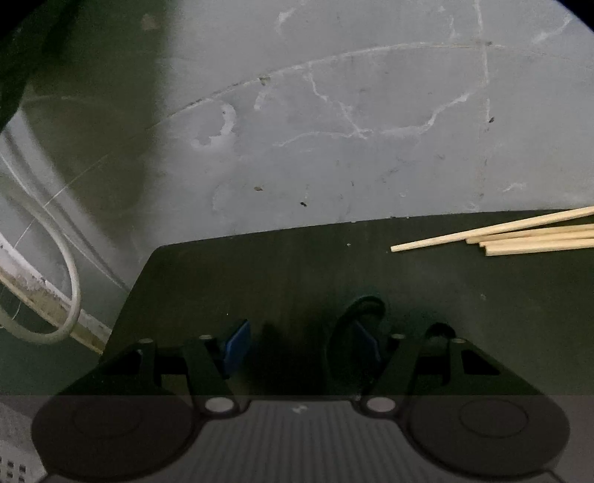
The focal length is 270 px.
I want to know how far the spot at pixel (x=288, y=258) is from the spot at pixel (x=410, y=369). Measure in cm. A rough figure will do. Write numbers in words.
Seventeen centimetres.
How far is the spot at pixel (x=410, y=369) from where the picture was taken, in cm? A rough figure will do. Write numbers in words.
Seven centimetres.
Judge whether the spot at pixel (x=458, y=414) lies more than 2 centimetres away from the camera. True or false?
True.
Determine the distance from the spot at pixel (x=192, y=223) to the spot at pixel (x=458, y=414). Measure in cm. A rough figure will do. Write numbers in words.
Thirty-one centimetres.
How far back from the lens is the spot at pixel (x=266, y=282), in cm? A rough figure will do. Write numbers in words.
Twenty-two centimetres.
Are the camera and the spot at pixel (x=277, y=239) separated by more than 47 centimetres? True or false?
False.
Camera-to-spot at pixel (x=288, y=258) range, in cm? A rough figure will do. Write numbers in words.
Twenty-three centimetres.
Distance of the spot at pixel (x=266, y=282) relative to the spot at pixel (x=277, y=239), in cm? A rough figure will do. Write numbers in words.
Five centimetres.
